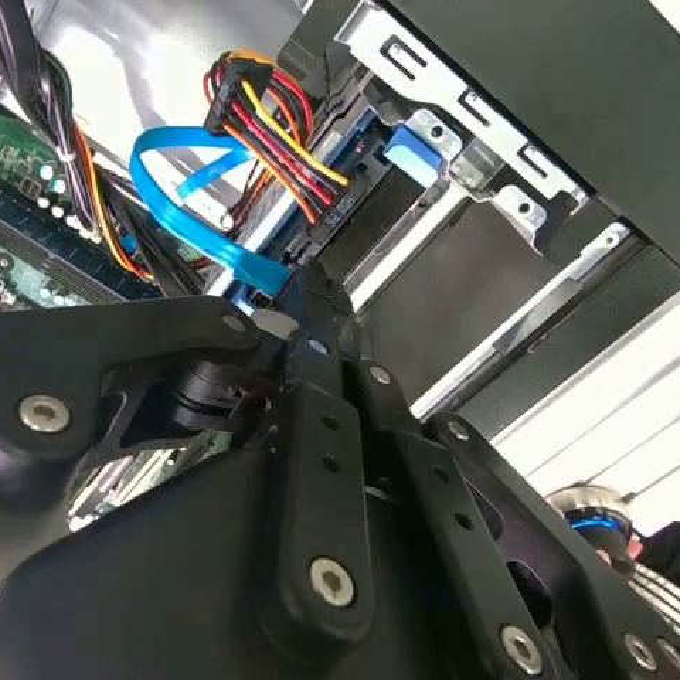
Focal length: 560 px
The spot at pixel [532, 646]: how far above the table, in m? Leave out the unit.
0.285
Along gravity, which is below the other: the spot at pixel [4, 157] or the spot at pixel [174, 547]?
spot at pixel [4, 157]
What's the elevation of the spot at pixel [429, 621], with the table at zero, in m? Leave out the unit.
0.280
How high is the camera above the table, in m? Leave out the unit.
0.327
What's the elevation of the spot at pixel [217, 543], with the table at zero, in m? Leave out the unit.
0.279
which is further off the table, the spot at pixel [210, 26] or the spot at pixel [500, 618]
spot at pixel [500, 618]
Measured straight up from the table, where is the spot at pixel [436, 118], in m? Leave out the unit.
0.160
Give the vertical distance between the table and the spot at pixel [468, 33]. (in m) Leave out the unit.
0.175
